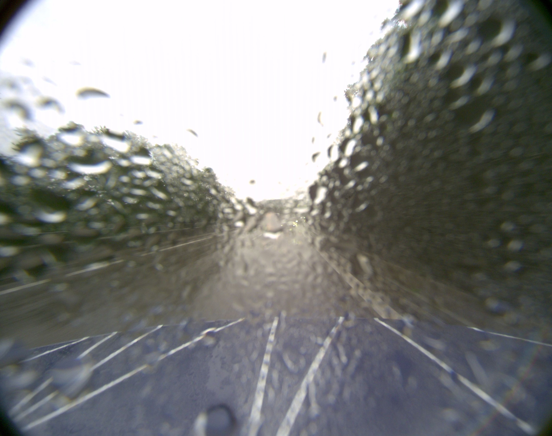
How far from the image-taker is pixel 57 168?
59.1ft

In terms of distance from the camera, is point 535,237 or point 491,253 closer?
point 535,237

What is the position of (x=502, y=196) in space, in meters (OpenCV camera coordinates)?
(3.57, -0.38, 3.08)

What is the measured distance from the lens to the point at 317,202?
2631cm

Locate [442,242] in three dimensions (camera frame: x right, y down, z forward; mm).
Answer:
(3389, 451, 3975)

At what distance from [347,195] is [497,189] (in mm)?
8287

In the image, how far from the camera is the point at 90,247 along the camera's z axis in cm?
803

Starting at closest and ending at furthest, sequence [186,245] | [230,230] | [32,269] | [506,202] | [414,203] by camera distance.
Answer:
[506,202]
[414,203]
[32,269]
[186,245]
[230,230]

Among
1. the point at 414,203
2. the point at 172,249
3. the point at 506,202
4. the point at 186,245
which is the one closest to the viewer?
the point at 506,202

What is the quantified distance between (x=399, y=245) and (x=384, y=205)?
1.78m

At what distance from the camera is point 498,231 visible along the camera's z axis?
3.00 metres

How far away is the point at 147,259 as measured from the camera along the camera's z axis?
8.45 meters

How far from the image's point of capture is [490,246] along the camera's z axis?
3.05 metres

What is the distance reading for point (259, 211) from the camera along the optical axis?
66846 millimetres

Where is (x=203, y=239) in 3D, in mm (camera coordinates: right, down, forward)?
(-6034, 1605, 15911)

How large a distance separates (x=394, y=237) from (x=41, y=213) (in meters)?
18.7

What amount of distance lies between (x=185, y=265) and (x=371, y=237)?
22.6ft

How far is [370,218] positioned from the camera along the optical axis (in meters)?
7.51

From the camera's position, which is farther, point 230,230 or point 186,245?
point 230,230

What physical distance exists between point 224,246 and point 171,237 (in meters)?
4.81

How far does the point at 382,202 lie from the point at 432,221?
2568 mm

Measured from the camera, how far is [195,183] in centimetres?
3016

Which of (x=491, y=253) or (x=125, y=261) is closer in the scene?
(x=491, y=253)
